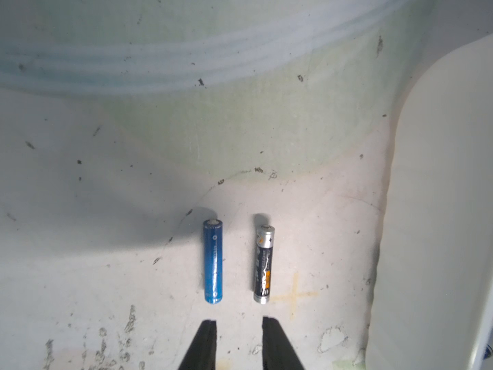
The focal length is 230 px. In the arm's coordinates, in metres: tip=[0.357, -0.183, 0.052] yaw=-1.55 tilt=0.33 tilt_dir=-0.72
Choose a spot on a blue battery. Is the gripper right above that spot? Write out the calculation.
Blue battery: at (213, 226)
Spot straight below the gripper: (225, 266)
Gap right in the picture ≈ -0.007 m
Gap up in the picture ≈ 0.026 m
Picture right, in the arm's axes = (cos(yaw), sin(yaw)) = (cos(-1.55), sin(-1.55)) = (0.021, -1.000)
Picture up, in the arm's axes = (-sin(yaw), cos(yaw)) = (1.000, 0.021)
Move = gap right × picture right + gap up × picture up = -0.007 × (0.021, -1.000) + 0.026 × (1.000, 0.021) = (0.026, 0.008) m
Target = tip + move = (0.357, -0.183) + (0.026, 0.008) = (0.383, -0.175) m
Distance to move = √(0.026² + 0.008²) = 0.027 m
Lined up (within 0.02 m)? 0.027 ≥ 0.02, so no
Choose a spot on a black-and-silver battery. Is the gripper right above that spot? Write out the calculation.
Black-and-silver battery: at (265, 230)
Spot straight below the gripper: (225, 266)
Gap right in the picture ≈ 0.020 m
Gap up in the picture ≈ 0.022 m
Picture right, in the arm's axes = (cos(yaw), sin(yaw)) = (cos(-1.55), sin(-1.55)) = (0.021, -1.000)
Picture up, in the arm's axes = (-sin(yaw), cos(yaw)) = (1.000, 0.021)
Move = gap right × picture right + gap up × picture up = 0.020 × (0.021, -1.000) + 0.022 × (1.000, 0.021) = (0.022, -0.020) m
Target = tip + move = (0.357, -0.183) + (0.022, -0.020) = (0.379, -0.203) m
Distance to move = √(0.022² + (-0.020)²) = 0.030 m
Lined up (within 0.02 m)? 0.030 ≥ 0.02, so no
